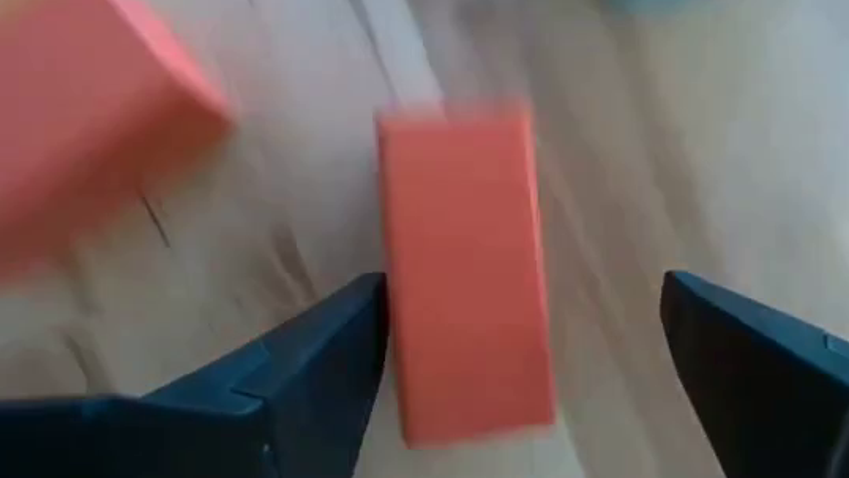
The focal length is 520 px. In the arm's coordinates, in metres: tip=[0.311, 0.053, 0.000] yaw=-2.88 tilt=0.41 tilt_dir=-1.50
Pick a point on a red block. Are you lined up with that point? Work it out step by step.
Red block: pixel (461, 216)
Going straight down, the gripper lands at: (534, 291)
Offset right in the image ~ -0.016 m
Offset up in the image ~ 0.016 m
Image right, in the arm's axes = (cos(yaw), sin(yaw)) = (cos(-2.88), sin(-2.88)) = (-0.966, -0.259)
Image up, in the arm's axes = (-sin(yaw), cos(yaw)) = (0.259, -0.966)
Move = offset right * image right + offset up * image up = -0.016 * (-0.966, -0.259) + 0.016 * (0.259, -0.966) = (0.020, -0.011) m
Target = tip + move = (0.311, 0.053) + (0.020, -0.011) = (0.331, 0.042) m
Distance to move = sqrt(0.020**2 + (-0.011)**2) = 0.023 m
Lined up (within 0.02 m)? 0.023 >= 0.02, so no
